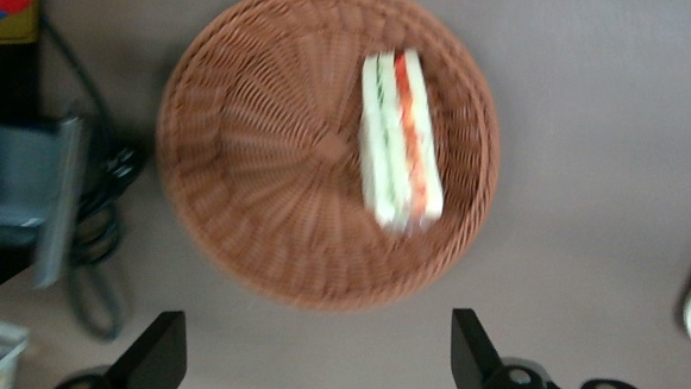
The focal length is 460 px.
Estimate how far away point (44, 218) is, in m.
0.405
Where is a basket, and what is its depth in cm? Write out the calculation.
Location: (257, 143)
Edges: (210, 24), (450, 264)
Size in pixels = sqrt((450 - 210)^2 + (264 - 24)^2) = 339 px
True size ≈ 28.8 cm
Depth = focal length * true size / size in pixels = 460 * 28.8 / 339 = 39.1 cm
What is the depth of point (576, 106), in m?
0.431
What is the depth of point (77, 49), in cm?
42.9
